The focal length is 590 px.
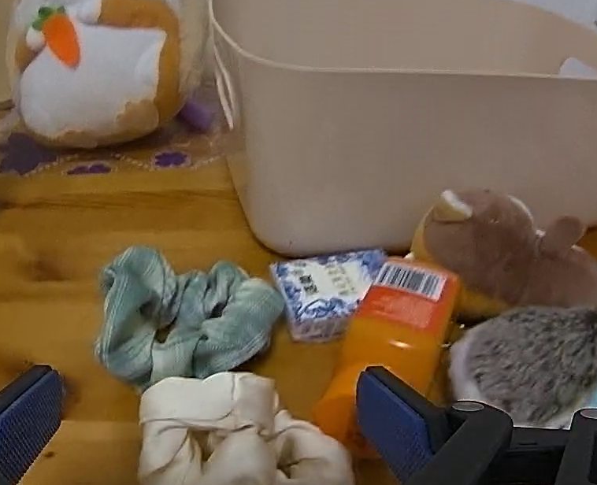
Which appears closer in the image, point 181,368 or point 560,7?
point 181,368

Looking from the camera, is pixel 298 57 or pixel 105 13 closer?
pixel 105 13

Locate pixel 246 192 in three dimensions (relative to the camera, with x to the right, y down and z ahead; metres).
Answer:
(-0.029, -0.028, 0.330)

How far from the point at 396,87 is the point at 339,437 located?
0.157 m

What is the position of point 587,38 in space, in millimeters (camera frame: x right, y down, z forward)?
(239, -161, 415)

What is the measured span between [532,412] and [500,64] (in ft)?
1.202

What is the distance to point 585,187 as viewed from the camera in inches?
13.70

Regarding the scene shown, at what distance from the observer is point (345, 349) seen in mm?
231

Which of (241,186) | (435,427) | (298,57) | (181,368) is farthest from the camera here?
(298,57)

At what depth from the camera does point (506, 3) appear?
1.528 ft

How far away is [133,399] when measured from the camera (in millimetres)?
248

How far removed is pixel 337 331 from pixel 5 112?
1.324 feet

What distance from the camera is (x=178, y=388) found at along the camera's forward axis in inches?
8.06

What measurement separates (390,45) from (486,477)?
0.437 metres

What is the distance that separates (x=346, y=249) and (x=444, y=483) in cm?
25.7

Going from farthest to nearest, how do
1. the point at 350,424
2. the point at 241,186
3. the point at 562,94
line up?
the point at 241,186, the point at 562,94, the point at 350,424

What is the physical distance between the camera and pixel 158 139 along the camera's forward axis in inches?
18.15

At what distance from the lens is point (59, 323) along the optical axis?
284 mm

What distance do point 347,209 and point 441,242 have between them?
6.2 cm

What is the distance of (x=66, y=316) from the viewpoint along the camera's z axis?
0.289 metres

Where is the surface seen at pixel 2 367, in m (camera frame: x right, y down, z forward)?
(-0.141, 0.061, 0.254)

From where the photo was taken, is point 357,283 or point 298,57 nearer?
point 357,283

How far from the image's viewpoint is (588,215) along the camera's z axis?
37.0 centimetres
